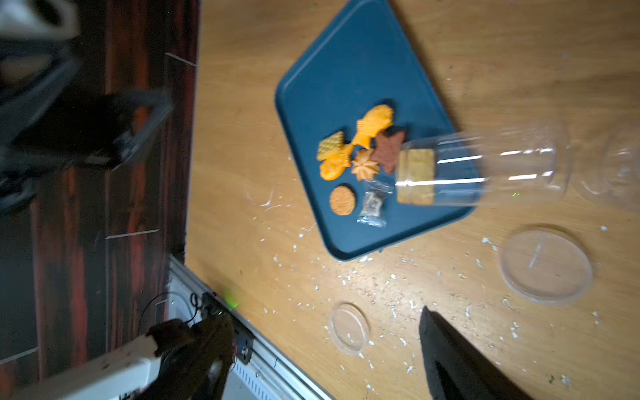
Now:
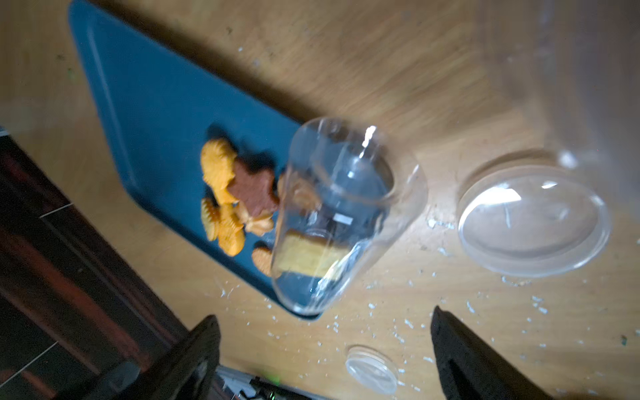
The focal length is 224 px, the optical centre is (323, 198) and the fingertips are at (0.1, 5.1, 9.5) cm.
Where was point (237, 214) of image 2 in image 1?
[355, 156]
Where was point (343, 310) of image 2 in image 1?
[365, 269]
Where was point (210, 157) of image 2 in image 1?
[380, 113]
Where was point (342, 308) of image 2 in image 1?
[366, 267]
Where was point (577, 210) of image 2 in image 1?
[572, 277]
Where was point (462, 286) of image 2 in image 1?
[473, 293]
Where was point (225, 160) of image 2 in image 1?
[387, 121]
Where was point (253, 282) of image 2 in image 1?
[314, 208]
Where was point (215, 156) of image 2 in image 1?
[384, 115]
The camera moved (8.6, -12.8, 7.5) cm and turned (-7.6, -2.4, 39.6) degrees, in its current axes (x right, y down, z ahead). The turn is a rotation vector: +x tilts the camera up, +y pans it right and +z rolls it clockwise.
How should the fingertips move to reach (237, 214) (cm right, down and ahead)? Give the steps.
Match in image 1: (355, 156)
Lens distortion: small
With the camera's turn undone = (355, 156) rotated by (7.6, 2.4, -39.6) degrees = (319, 112)
Parallax in y = 112 − 214 = -102 px
Pixels from centre = 112 − 198 = -86 px
Depth = (focal length × move down − pixels from centre × move ahead) ÷ parallax = (224 × (-12.8) − (-86) × 7.5) ÷ (-102) = (-2867.2 − (-645)) ÷ (-102) = -2222.2 ÷ (-102) = 21.8 cm
Right of the camera ≈ -8.4 cm
Down from the camera ≈ 1.4 cm
From the fingertips = (right, down, depth) − fingertips = (-8.4, 1.4, 21.8) − (0.1, 5.1, 9.5) = (-8.5, -3.7, 12.3) cm
Between the fingers? no
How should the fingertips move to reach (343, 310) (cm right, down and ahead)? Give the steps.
Match in image 1: (365, 269)
Lens distortion: small
With the camera's turn undone = (365, 269) rotated by (7.6, 2.4, -39.6) degrees = (399, 195)
Parallax in y = 195 − 310 = -115 px
Pixels from centre = 195 − 198 = -3 px
Depth = (focal length × move down − pixels from centre × move ahead) ÷ parallax = (224 × (-12.8) − (-3) × 7.5) ÷ (-115) = (-2867.2 − (-22.5)) ÷ (-115) = -2844.7 ÷ (-115) = 24.7 cm
Right of the camera ≈ 2.1 cm
Down from the camera ≈ 11.6 cm
From the fingertips = (right, down, depth) − fingertips = (2.1, 11.6, 24.7) − (0.1, 5.1, 9.5) = (2.0, 6.5, 15.2) cm
Between the fingers? no
